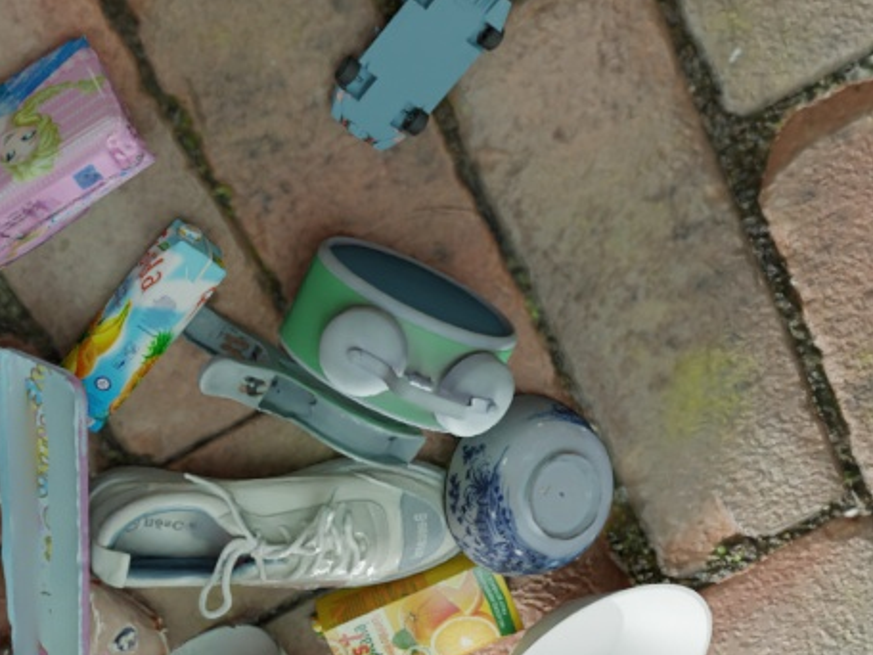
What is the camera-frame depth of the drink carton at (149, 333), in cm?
99.2
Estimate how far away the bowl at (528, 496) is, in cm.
105.2
